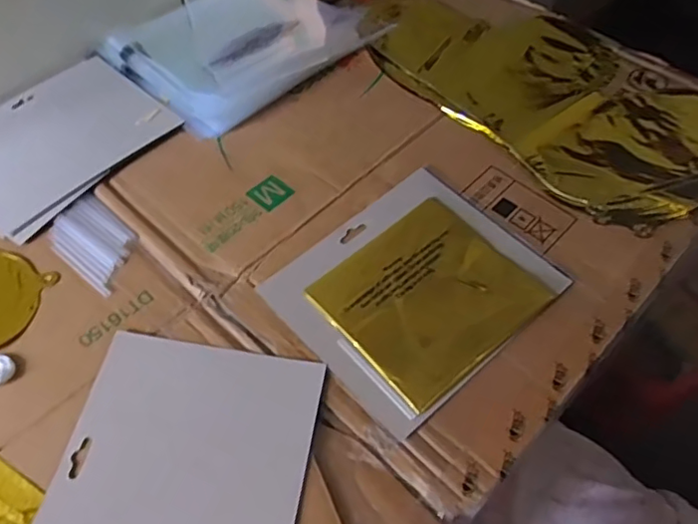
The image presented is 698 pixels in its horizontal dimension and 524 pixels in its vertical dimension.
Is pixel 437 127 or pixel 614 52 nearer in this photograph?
pixel 437 127

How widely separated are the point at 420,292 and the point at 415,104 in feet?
0.796

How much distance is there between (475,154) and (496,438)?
0.280 meters

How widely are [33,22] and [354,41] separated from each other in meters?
0.383

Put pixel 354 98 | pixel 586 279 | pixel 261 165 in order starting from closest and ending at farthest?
pixel 586 279
pixel 261 165
pixel 354 98

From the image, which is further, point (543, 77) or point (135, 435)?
point (543, 77)

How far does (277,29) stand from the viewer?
66.8 centimetres

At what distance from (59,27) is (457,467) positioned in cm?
66.9

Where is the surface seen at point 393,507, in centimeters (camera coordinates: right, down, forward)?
(2.9, 16.2, 39.0)

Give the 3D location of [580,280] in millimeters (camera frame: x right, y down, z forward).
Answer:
(189, 15, 493)

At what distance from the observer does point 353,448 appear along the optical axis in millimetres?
412

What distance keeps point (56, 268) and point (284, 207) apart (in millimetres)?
203

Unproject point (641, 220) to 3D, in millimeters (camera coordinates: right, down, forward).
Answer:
(259, -37, 536)

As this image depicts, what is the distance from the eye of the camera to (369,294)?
470mm

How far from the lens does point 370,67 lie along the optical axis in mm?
643

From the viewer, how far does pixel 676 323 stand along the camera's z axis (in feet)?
2.833

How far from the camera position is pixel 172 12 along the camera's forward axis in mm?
732

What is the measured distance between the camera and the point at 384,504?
1.281 feet

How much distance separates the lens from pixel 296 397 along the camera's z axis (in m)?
0.425

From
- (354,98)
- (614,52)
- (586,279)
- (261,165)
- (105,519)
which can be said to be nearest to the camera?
(105,519)

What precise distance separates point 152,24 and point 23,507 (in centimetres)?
57.2

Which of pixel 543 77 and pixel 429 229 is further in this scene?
pixel 543 77

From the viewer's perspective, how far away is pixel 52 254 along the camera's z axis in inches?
19.80
